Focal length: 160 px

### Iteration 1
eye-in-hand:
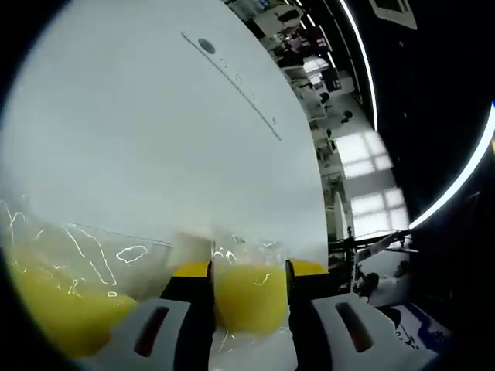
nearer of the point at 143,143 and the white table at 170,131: point at 143,143
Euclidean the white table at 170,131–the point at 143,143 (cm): 3
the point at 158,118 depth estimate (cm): 11
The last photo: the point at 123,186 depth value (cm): 8
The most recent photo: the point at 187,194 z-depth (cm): 13

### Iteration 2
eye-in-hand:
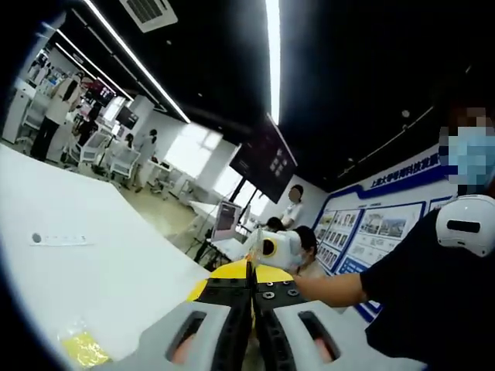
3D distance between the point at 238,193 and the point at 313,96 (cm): 199
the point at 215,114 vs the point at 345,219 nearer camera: point at 345,219
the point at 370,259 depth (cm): 137
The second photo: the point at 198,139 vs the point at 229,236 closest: point at 229,236
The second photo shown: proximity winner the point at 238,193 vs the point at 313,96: point at 238,193
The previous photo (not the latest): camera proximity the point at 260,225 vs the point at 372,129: point at 260,225
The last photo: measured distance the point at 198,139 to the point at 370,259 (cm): 554
